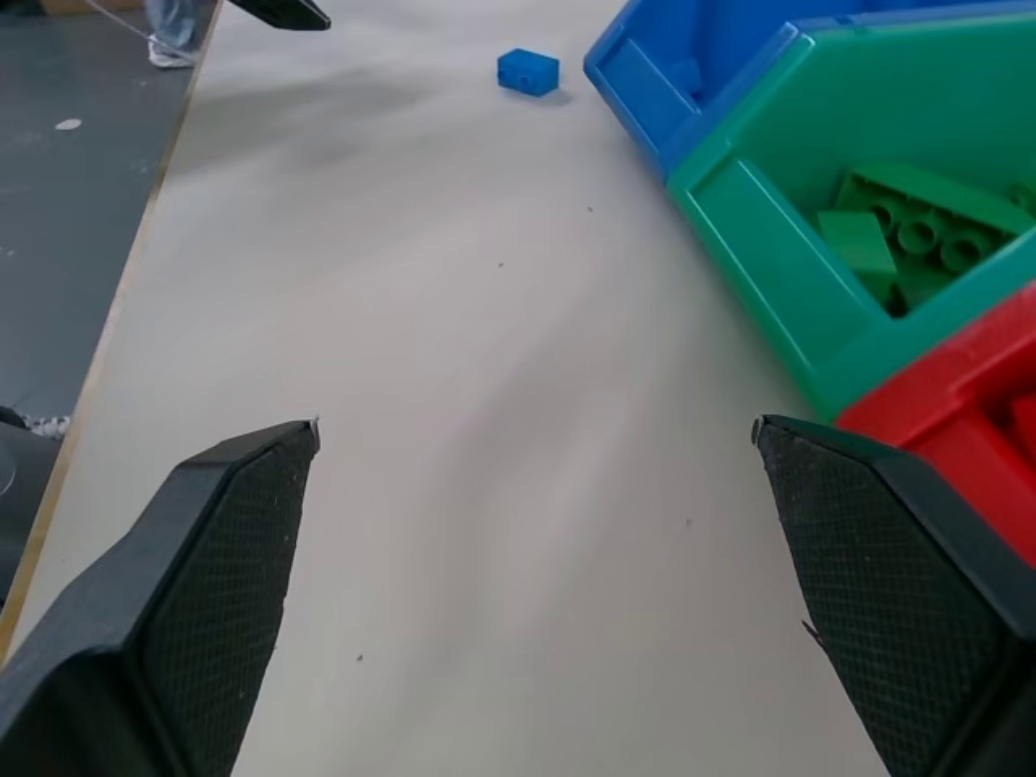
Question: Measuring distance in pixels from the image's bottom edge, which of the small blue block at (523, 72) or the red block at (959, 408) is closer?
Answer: The red block.

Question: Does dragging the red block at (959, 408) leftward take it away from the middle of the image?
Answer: No.

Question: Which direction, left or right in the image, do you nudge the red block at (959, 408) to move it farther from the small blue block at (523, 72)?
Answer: Right.

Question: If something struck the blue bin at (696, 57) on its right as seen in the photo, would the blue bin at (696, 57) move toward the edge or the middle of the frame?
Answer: The middle.

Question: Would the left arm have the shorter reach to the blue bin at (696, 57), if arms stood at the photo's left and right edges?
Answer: No.

